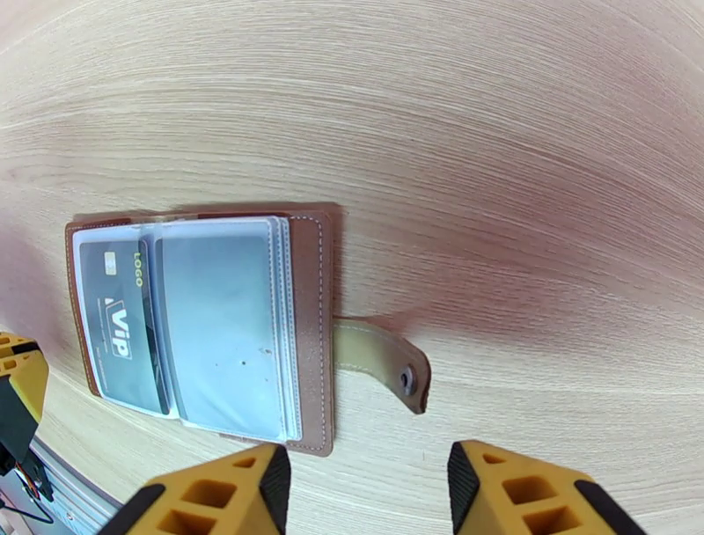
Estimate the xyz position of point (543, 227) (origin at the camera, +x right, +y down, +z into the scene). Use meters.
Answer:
(0.069, -0.019, 0.130)

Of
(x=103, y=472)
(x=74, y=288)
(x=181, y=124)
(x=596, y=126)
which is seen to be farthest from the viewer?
(x=103, y=472)

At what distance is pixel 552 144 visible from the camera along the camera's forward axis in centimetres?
12.4

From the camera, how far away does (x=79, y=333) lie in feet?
0.536

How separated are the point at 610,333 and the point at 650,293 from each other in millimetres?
28

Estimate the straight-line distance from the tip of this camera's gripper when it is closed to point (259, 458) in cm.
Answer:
3.0

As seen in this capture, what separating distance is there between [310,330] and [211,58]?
0.423ft

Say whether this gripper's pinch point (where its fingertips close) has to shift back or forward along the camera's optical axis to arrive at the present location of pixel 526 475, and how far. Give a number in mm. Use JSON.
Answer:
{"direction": "back", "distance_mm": 23}

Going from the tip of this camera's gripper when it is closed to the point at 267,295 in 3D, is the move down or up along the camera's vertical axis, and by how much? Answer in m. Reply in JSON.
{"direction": "up", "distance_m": 0.042}

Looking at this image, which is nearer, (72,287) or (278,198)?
(278,198)

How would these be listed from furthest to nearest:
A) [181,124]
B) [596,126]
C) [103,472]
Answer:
[103,472], [181,124], [596,126]

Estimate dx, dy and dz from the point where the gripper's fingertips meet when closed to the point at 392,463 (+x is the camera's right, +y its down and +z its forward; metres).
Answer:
(0.011, 0.037, 0.065)

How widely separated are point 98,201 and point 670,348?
303 mm

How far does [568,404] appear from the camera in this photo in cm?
14.0

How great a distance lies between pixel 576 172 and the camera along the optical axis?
12.4cm

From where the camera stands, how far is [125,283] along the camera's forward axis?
0.144 meters

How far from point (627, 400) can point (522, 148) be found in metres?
0.129

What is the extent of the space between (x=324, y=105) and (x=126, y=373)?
15.8cm

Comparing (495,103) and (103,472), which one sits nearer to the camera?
(495,103)

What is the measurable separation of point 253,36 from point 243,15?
16 mm

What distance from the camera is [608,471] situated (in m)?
0.142

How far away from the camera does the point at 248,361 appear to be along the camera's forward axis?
13.8cm

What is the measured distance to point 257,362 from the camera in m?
0.138

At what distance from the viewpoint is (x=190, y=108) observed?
140mm

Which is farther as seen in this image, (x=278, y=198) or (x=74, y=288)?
(x=74, y=288)

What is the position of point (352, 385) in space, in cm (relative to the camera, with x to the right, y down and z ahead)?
(-0.5, 4.6, 15.0)

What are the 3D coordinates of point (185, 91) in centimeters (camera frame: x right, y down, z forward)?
(-8.2, -8.5, 13.9)
